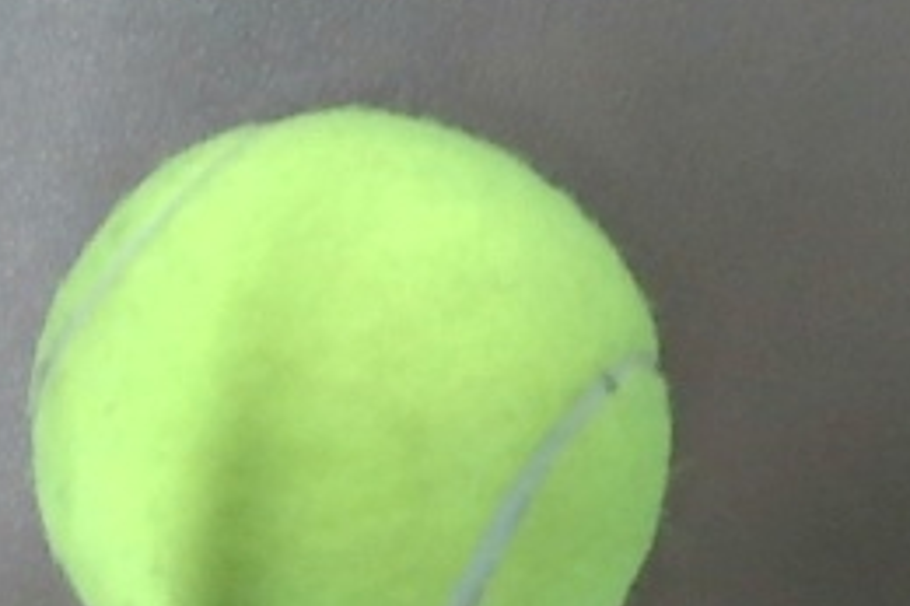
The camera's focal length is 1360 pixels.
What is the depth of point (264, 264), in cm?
12.5
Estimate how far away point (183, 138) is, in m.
0.17
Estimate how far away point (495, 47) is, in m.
0.17
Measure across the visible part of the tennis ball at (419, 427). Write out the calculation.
Actual span ≈ 6.4 cm
Opposite edges: (33, 427), (670, 427)
Span in pixels = 670 − 33 = 637 px
